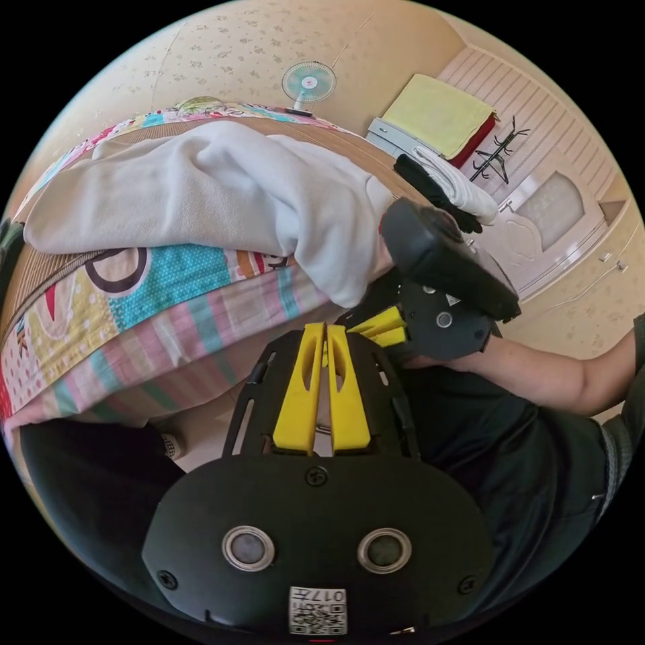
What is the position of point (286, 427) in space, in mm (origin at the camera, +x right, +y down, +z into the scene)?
(-15, 37, 66)

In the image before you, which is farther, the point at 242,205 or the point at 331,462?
the point at 242,205

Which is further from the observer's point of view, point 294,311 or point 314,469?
point 294,311

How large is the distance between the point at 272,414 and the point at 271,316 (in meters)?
0.186

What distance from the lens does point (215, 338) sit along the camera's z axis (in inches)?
7.87

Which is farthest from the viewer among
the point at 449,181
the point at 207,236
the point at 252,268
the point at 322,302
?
the point at 449,181

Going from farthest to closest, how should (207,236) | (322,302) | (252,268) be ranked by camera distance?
(322,302) > (252,268) > (207,236)

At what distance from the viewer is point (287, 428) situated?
0.214 ft

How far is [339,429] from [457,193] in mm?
860

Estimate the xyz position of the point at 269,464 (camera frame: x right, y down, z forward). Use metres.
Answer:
(-0.017, 0.041, 0.048)

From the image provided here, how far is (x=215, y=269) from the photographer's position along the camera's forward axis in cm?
17.5

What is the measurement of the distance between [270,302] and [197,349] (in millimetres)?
106

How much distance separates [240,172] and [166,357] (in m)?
0.217

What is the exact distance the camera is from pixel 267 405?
73mm

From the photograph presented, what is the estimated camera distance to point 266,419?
0.222 ft

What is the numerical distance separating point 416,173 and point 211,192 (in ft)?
2.939

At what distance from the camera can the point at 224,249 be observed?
6.91 inches

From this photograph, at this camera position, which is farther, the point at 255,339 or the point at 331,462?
the point at 255,339

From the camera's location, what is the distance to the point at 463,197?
19.59 inches

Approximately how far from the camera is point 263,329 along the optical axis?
239 millimetres

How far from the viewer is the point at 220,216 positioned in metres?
0.147

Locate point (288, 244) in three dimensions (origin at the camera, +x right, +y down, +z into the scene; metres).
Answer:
(-0.042, -0.097, 0.202)

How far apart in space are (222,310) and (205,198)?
119mm
